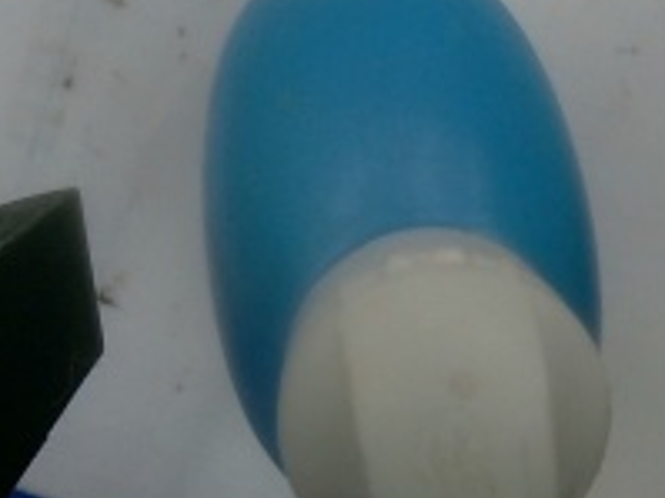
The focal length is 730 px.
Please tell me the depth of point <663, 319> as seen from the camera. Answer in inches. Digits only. 10.6
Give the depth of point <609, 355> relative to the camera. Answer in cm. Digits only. 27.4
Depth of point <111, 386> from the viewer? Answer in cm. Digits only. 27.5
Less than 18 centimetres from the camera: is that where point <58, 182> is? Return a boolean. false
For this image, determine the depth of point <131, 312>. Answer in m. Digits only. 0.267
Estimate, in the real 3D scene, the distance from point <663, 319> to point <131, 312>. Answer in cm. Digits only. 19.7
